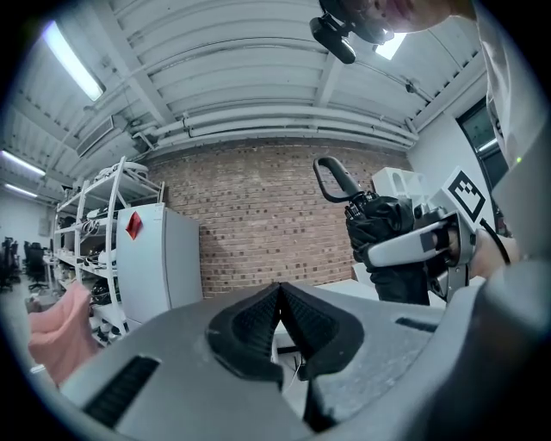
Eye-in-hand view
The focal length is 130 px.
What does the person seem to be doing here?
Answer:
Handling a folded black umbrella with hand-held grippers
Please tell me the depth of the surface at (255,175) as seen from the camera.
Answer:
Its depth is about 1.39 m.
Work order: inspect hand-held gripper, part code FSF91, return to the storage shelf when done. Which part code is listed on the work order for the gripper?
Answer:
FSF91
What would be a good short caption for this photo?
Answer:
Gripper's view of a workshop with a brick wall
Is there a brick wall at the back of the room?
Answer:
Yes, there is.
